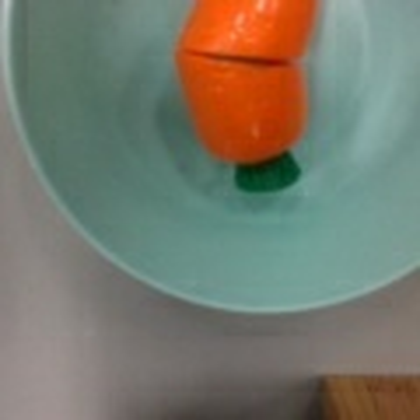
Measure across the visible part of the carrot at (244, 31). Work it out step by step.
Real span ≈ 3.2 cm
Opposite edges: (187, 31), (309, 31)
Apparent span = 309 − 187 = 122 px
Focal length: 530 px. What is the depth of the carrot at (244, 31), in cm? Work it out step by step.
Distance = focal length × real span ÷ apparent span = 530 × 3.2 ÷ 122 = 13.9 cm
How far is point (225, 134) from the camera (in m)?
0.148
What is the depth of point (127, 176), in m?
0.163
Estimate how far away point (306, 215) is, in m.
0.178
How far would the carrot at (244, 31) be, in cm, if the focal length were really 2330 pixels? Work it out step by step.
Distance = focal length × real span ÷ apparent span = 2330 × 3.2 ÷ 122 = 61.1 cm
